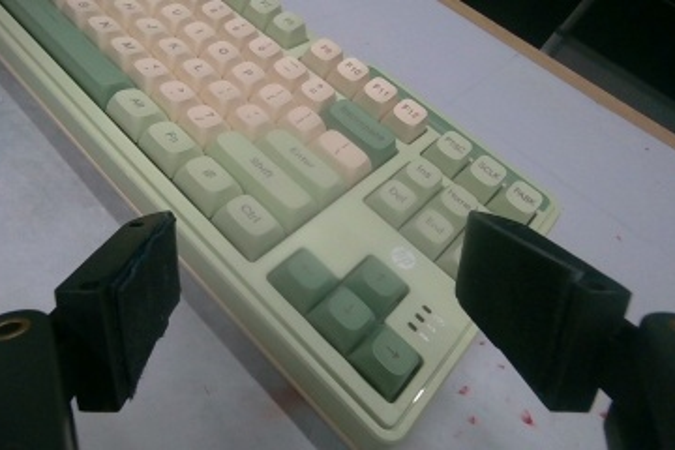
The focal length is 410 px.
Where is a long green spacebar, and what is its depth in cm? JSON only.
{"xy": [72, 51], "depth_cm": 18.0}
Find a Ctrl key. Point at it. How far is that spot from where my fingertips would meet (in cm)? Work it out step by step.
Where the fingertips would meet: pixel (318, 248), depth ~ 11.2 cm
Ctrl key: pixel (244, 220), depth ~ 14.7 cm
Ahead = object depth - fingertip depth = 14.7 - 11.2 = 3.5 cm
Right of the fingertips ~ -2.4 cm
Down from the fingertips ~ -0.8 cm
Distance = sqrt(ahead**2 + right**2 + down**2) = sqrt(3.5**2 + (-2.4)**2 + (-0.8)**2) = 4.3 cm
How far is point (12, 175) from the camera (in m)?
0.166
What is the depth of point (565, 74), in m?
0.410
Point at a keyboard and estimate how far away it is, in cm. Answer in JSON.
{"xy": [244, 128], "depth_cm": 17.6}
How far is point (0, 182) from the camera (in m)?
0.163
